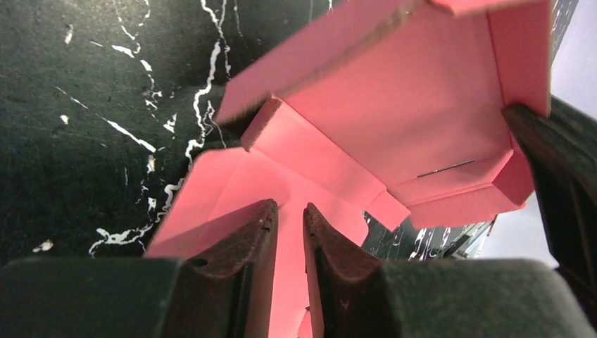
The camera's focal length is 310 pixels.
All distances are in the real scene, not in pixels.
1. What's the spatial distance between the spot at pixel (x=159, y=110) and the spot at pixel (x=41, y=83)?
3 centimetres.
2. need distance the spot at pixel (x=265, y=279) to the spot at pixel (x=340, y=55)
8 centimetres.
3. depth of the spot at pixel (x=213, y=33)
10 centimetres.
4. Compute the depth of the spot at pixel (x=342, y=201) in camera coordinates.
19 centimetres.
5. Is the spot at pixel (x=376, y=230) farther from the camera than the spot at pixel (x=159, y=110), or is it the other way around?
The spot at pixel (x=376, y=230).
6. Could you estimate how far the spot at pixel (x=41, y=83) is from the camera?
8 centimetres.
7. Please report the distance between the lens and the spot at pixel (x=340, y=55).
8 centimetres.
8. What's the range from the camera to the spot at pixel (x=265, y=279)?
11 centimetres.
